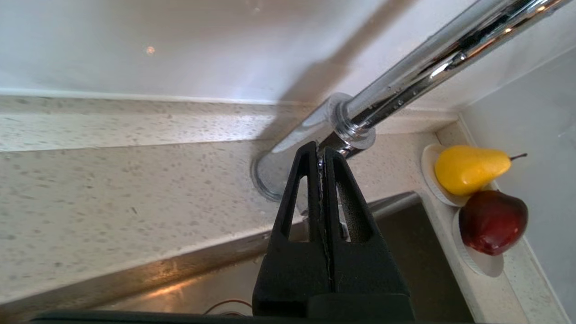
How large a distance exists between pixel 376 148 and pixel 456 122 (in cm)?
20.5

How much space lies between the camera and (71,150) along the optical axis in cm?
20.8

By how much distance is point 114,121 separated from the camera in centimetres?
20.2

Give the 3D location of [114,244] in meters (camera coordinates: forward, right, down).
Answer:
(0.198, -0.117, 0.056)

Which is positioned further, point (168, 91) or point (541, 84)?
point (541, 84)

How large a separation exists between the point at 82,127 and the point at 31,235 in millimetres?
73

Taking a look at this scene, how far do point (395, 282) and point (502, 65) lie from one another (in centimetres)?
43.7

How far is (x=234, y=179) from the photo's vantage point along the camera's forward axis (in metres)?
0.267

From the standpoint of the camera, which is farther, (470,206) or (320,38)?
(470,206)

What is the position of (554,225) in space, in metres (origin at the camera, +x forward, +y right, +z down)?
(0.424, 0.385, 0.092)

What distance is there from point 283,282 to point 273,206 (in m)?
0.201

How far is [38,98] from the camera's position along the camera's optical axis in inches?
7.06

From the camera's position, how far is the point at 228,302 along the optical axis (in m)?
0.440

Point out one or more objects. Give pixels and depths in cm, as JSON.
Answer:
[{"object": "chrome tap", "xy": [355, 128], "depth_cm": 20.9}]

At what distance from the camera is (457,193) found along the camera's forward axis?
44.9 cm

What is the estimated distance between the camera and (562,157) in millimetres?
417

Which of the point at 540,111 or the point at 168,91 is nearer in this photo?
the point at 168,91

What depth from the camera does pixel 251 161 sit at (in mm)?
285
